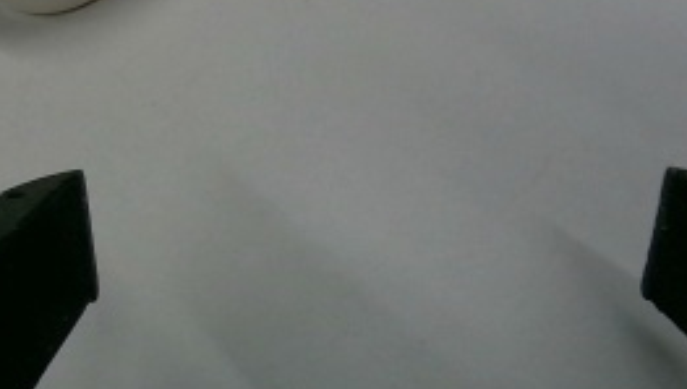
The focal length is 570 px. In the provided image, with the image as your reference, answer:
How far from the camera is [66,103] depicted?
143 millimetres

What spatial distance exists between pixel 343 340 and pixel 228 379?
0.074 feet

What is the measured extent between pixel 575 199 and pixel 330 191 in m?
0.050

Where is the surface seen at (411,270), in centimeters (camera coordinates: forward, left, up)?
(11.4, -1.3, -1.5)

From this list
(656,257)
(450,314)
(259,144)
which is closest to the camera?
(656,257)

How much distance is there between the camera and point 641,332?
10.5 centimetres

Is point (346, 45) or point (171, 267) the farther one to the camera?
point (346, 45)

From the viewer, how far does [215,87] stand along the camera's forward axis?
0.141 metres

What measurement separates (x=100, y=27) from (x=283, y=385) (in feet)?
0.366

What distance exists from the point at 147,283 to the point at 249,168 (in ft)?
0.108

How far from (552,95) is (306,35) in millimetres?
62

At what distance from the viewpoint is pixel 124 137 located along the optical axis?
13.6 centimetres

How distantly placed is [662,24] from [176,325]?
0.429ft

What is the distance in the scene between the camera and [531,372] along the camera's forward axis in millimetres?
104

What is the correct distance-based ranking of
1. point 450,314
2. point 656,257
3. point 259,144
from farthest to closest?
point 259,144 > point 450,314 > point 656,257

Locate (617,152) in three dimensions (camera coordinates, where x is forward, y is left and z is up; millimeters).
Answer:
(122, -58, 9)

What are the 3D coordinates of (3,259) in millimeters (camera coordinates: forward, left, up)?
(67, 41, -8)

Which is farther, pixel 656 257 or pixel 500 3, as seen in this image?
pixel 500 3

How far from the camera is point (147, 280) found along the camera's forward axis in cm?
11.8

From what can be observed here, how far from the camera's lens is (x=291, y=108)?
13.5cm

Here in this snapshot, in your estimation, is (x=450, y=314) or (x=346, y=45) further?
(x=346, y=45)

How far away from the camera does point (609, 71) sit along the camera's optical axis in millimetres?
132

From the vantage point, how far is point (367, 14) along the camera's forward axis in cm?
14.7
